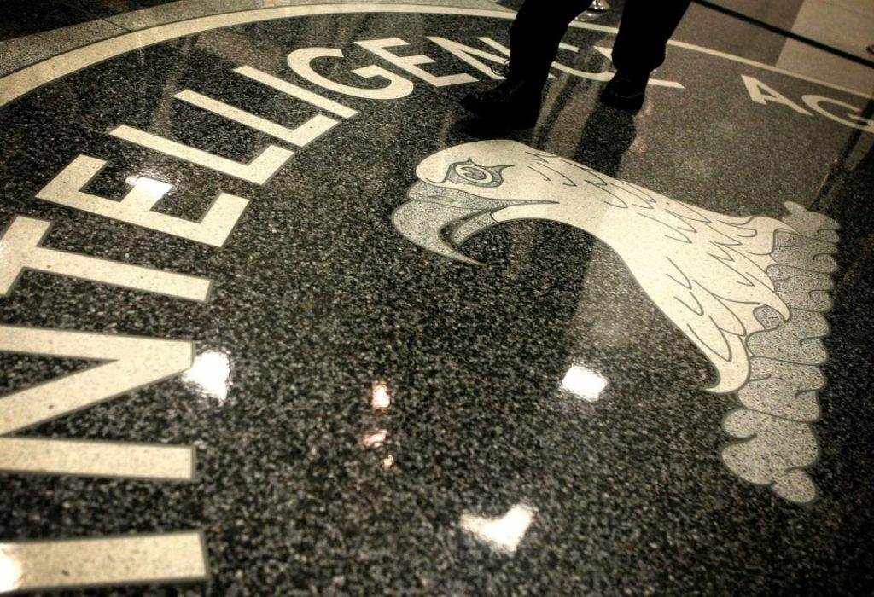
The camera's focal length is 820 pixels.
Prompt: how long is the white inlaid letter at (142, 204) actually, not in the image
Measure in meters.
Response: About 0.45 m

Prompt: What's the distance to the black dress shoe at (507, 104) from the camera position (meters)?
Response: About 2.74 m

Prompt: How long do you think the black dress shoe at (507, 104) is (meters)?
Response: About 0.26 m

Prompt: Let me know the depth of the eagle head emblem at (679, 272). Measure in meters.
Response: About 2.22 m

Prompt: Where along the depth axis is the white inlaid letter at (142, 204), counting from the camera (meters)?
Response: About 1.98 m

